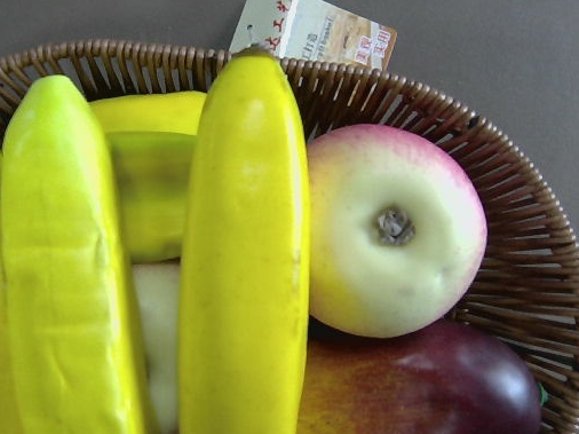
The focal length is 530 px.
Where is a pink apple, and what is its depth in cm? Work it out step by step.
Pixel: (399, 233)
Edges: (396, 128), (399, 334)
Size in pixels = √((399 − 396)² + (334 − 128)²) = 206 px
Physical size ≈ 7.4 cm
Depth = focal length × physical size / size in pixels = 530 × 7.4 / 206 = 19.0 cm
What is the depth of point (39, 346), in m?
0.148
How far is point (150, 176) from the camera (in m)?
0.192
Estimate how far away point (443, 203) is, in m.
0.175
